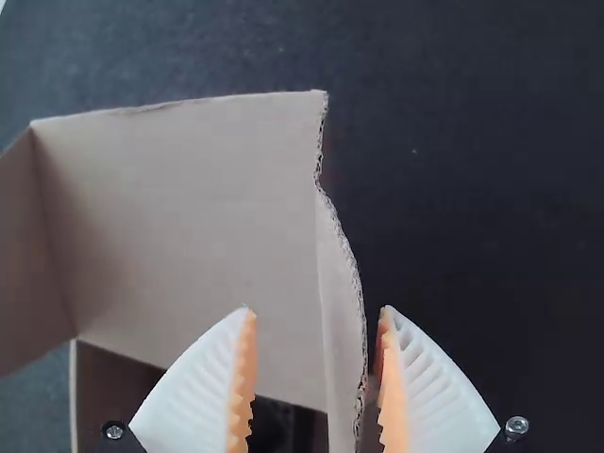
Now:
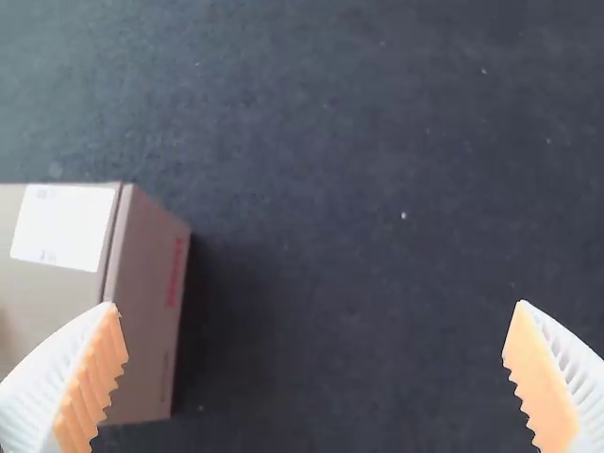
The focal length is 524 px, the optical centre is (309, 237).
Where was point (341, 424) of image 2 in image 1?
out of view
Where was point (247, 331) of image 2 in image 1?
out of view
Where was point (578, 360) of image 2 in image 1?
on the gripper
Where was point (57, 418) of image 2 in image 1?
on the gripper
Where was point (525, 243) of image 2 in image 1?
out of view
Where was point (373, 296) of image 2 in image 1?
out of view
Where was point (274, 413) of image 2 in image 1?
out of view
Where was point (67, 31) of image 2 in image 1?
[212, 56]
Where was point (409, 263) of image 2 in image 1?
out of view
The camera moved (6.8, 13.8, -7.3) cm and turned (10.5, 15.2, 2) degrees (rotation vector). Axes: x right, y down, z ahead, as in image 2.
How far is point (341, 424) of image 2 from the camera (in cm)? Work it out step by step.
Same point in image 1: out of view, so can't triangulate
Depth by eye ≈ 28.9 cm
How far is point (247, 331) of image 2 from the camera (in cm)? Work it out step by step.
Same point in image 1: out of view, so can't triangulate
Depth by eye ≈ 31.4 cm
